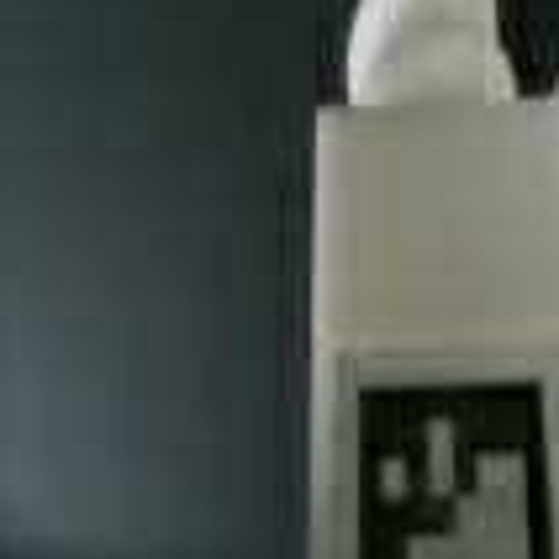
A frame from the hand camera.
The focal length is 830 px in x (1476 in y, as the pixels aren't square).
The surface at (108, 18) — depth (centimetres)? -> That's 20.5 cm.
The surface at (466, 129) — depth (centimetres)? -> That's 8.9 cm.
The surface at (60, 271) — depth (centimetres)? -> That's 22.0 cm.
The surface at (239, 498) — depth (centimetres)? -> That's 22.4 cm.
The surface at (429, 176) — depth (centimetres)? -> That's 8.7 cm.
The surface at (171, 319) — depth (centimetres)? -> That's 21.7 cm.
